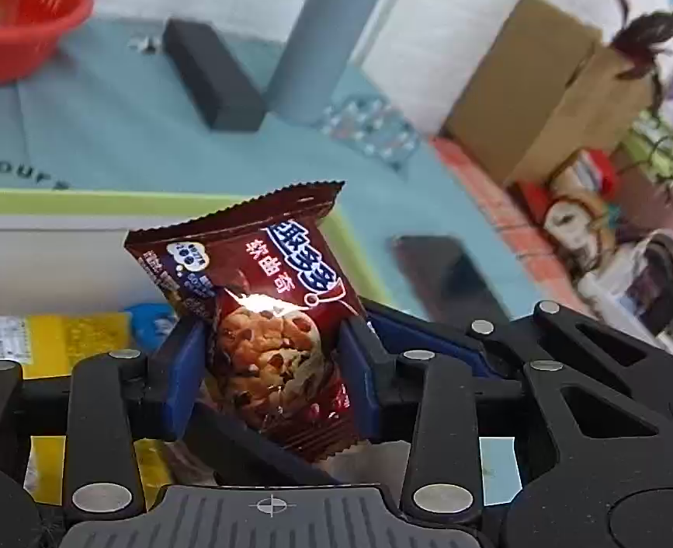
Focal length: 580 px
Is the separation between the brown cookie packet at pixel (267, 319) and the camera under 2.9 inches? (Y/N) N
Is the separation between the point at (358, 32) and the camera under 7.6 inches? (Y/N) N
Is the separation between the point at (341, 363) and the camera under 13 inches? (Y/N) Y
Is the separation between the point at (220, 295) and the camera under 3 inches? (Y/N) N
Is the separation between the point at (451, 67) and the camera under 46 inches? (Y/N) Y
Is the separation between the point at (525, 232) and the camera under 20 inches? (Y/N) N
